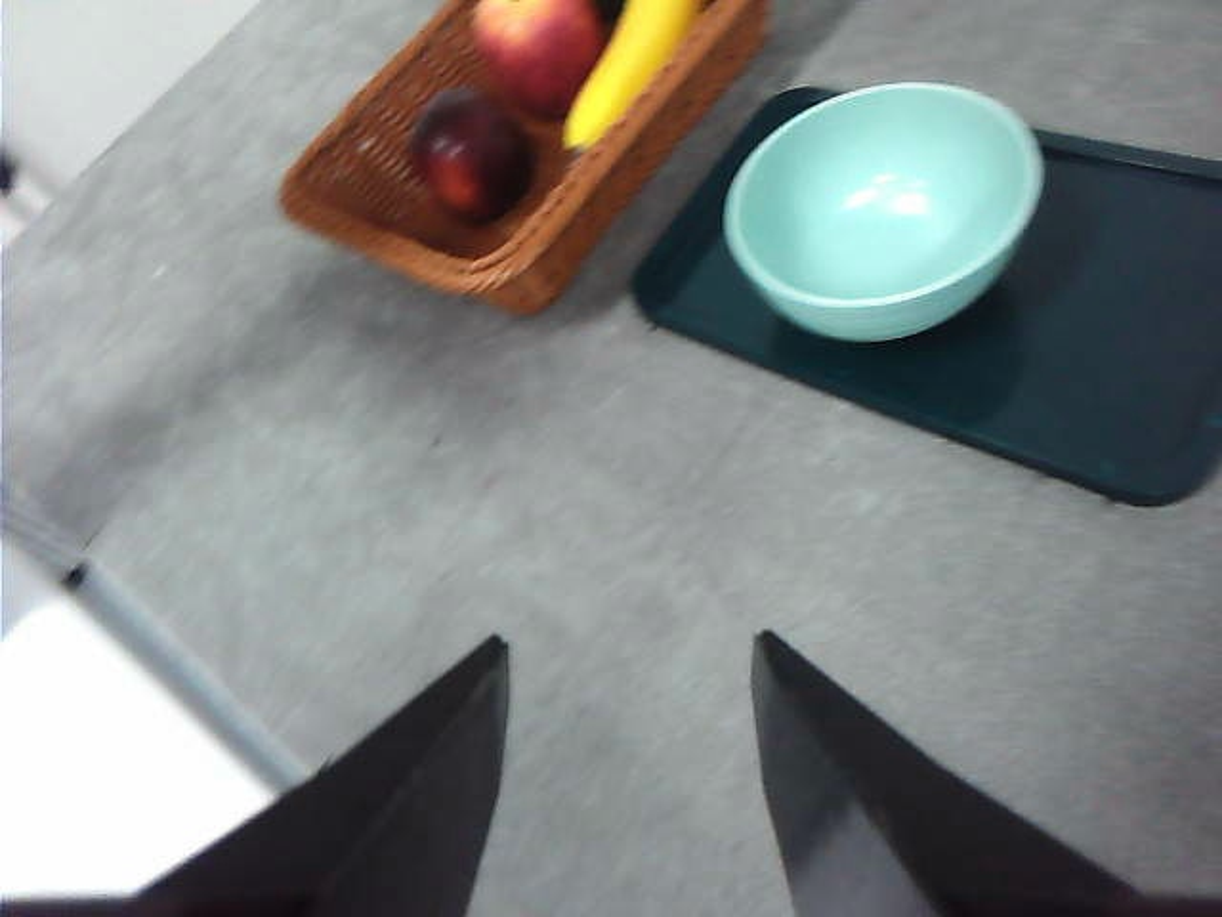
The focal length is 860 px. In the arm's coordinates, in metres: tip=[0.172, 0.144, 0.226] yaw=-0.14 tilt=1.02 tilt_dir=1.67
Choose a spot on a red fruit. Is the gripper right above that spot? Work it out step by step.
Red fruit: at (537, 42)
Where the gripper would land: (852, 886)
Error right in the picture ≈ -0.101 m
Error up in the picture ≈ 0.414 m
Picture right, in the arm's axes = (cos(yaw), sin(yaw)) = (cos(-0.14), sin(-0.14)) = (0.990, -0.140)
Picture up, in the arm's axes = (-sin(yaw), cos(yaw)) = (0.140, 0.990)
Move = error right * picture right + error up * picture up = -0.101 * (0.990, -0.140) + 0.414 * (0.140, 0.990) = (-0.042, 0.424) m
Target = tip + move = (0.172, 0.144) + (-0.042, 0.424) = (0.130, 0.568) m
Length of the move = sqrt((-0.042)^2 + 0.424^2) = 0.426 m
Lined up (within 0.02 m)? 0.426 >= 0.02, so no
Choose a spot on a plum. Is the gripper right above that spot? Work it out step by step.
Plum: at (472, 155)
Where the gripper would land: (852, 886)
Error right in the picture ≈ -0.140 m
Error up in the picture ≈ 0.348 m
Picture right, in the arm's axes = (cos(yaw), sin(yaw)) = (cos(-0.14), sin(-0.14)) = (0.990, -0.140)
Picture up, in the arm's axes = (-sin(yaw), cos(yaw)) = (0.140, 0.990)
Move = error right * picture right + error up * picture up = -0.140 * (0.990, -0.140) + 0.348 * (0.140, 0.990) = (-0.090, 0.364) m
Target = tip + move = (0.172, 0.144) + (-0.090, 0.364) = (0.082, 0.508) m
Length of the move = sqrt((-0.090)^2 + 0.364^2) = 0.375 m
Lined up (within 0.02 m)? 0.375 >= 0.02, so no
